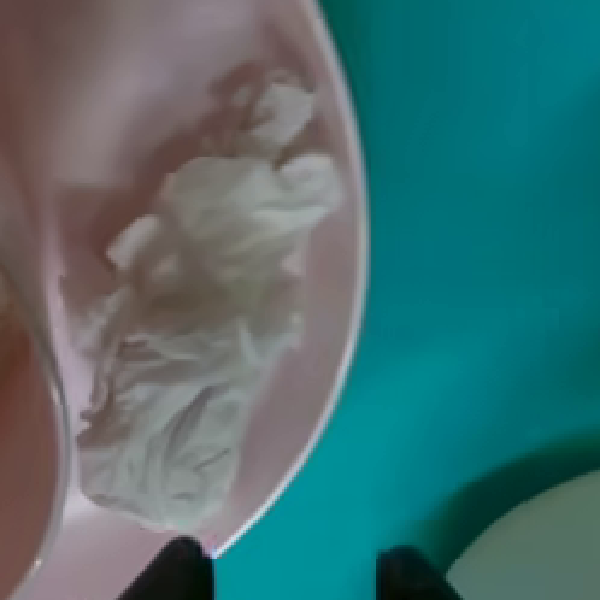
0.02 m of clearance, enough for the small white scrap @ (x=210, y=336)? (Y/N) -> N
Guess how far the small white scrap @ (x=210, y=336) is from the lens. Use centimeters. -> 12.2 cm, roughly.
